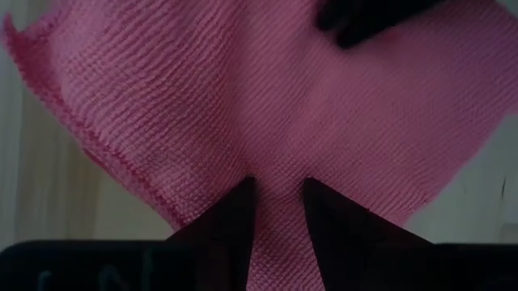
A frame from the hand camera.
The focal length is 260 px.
What is the distance that the fingertips are from the pink towel located at (279, 230)? 1.5 cm
